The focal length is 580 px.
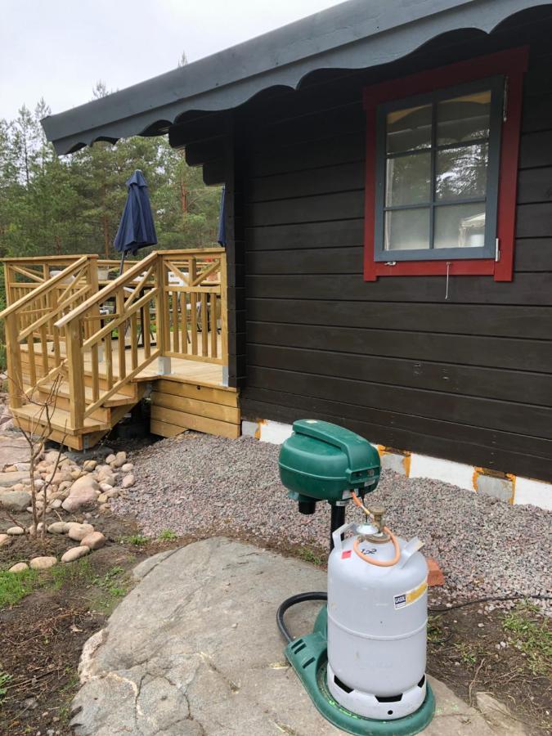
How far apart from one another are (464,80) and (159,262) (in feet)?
9.79

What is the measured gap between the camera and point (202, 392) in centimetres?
518

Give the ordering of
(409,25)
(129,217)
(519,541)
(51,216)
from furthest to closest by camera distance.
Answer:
(51,216) > (129,217) > (519,541) > (409,25)

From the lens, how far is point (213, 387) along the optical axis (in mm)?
5047

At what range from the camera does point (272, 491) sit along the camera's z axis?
3.91 meters

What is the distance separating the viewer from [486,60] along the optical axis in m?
3.23

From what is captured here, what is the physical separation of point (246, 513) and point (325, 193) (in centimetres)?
228

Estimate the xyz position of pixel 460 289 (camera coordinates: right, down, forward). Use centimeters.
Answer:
(112, -48, 353)

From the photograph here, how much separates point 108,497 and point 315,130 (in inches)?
119

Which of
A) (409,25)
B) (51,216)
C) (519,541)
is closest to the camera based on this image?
(409,25)

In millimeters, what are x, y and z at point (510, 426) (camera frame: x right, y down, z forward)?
(1379, 343, 3410)

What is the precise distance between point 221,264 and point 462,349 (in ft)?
7.20

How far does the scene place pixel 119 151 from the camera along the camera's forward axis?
1941 centimetres

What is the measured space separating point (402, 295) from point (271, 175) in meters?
1.50

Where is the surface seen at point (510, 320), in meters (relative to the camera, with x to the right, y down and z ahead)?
(1.36, -0.28, 3.36)

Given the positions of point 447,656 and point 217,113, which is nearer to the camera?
point 447,656

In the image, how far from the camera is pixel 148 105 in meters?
3.86

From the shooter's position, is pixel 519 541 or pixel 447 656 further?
pixel 519 541

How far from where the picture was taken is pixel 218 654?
223cm

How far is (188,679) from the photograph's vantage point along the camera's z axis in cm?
211

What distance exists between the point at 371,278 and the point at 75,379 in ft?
8.42

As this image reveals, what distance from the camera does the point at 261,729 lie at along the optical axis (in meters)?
1.84

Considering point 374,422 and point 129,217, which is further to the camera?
point 129,217
